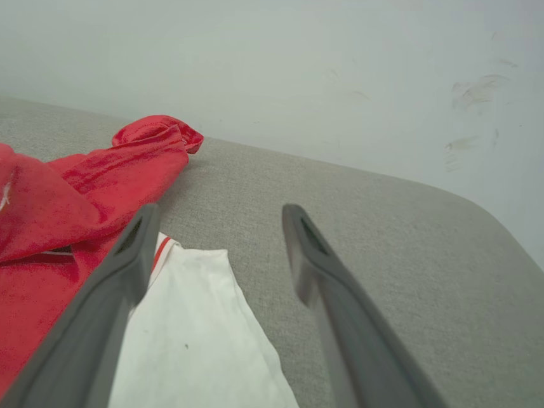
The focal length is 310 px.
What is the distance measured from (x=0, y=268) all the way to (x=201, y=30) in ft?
1.614

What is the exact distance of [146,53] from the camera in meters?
0.543

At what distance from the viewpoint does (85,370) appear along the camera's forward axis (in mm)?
56

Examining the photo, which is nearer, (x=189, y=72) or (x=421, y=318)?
(x=421, y=318)

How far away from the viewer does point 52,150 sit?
0.314m

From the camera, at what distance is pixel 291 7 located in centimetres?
50.5

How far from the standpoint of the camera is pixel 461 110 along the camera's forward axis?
592mm

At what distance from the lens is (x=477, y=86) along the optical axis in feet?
1.864

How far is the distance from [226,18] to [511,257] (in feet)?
1.718

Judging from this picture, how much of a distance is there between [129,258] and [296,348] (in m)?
0.167

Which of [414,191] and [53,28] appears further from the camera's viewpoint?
[53,28]

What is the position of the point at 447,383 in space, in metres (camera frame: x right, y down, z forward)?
(0.117, 0.120, 0.227)

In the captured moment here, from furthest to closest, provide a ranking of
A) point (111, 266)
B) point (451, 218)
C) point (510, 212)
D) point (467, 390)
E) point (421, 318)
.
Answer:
1. point (510, 212)
2. point (451, 218)
3. point (421, 318)
4. point (467, 390)
5. point (111, 266)

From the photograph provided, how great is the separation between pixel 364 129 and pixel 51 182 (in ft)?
1.798

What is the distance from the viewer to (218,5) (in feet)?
1.646

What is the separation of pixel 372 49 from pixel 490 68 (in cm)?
19.3

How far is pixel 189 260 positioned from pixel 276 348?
0.088 meters

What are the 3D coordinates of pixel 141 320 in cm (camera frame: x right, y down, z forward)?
(-8.4, 7.6, 19.1)

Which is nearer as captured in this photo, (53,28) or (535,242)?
(53,28)

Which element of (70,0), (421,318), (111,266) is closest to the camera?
(111,266)

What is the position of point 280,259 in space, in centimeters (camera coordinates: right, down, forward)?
(0.6, 4.7, 27.2)

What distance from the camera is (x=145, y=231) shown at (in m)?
0.090

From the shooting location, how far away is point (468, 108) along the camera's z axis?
589 mm
